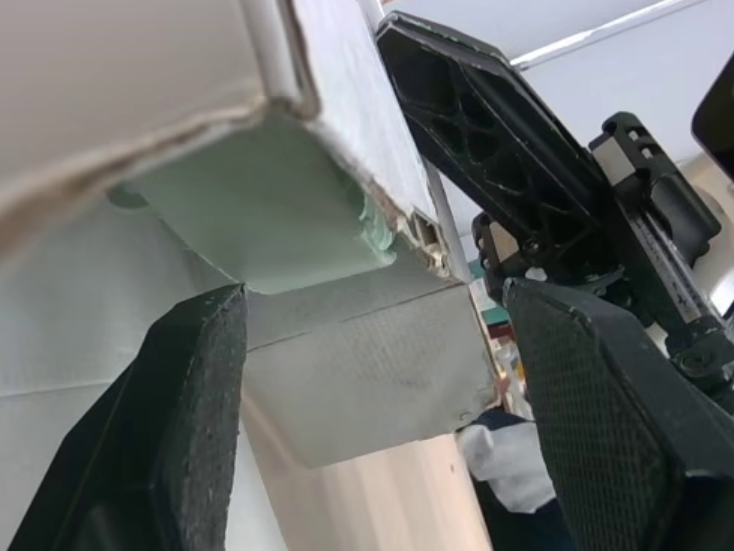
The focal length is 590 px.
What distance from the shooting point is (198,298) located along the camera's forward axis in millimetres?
93

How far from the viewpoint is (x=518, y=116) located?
0.438 ft

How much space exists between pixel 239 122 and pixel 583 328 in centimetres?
5.0

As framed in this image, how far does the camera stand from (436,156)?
0.478 ft

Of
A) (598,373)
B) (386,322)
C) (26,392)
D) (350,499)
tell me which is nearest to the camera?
(598,373)

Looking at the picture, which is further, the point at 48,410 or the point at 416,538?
the point at 416,538

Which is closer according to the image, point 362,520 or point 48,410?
point 48,410

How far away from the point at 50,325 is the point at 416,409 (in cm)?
9.7

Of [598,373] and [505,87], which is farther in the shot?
[505,87]

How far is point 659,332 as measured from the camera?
0.516 ft

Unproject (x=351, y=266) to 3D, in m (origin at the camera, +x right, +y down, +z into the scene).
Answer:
(-0.003, -0.002, 0.108)

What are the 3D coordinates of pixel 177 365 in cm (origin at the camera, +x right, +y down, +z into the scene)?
(-2.3, 1.1, 7.1)

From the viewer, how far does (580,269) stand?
0.166 metres

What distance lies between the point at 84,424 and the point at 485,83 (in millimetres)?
103

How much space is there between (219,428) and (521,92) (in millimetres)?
96

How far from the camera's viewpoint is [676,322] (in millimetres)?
147

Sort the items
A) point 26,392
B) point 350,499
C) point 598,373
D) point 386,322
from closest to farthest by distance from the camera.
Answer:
point 598,373
point 26,392
point 386,322
point 350,499

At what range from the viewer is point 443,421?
16.9 centimetres

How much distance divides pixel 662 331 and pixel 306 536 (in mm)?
129

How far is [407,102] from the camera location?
135 mm

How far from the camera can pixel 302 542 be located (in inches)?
7.64

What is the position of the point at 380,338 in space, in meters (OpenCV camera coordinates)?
(0.003, 0.016, 0.150)

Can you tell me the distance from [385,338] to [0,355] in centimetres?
8.4
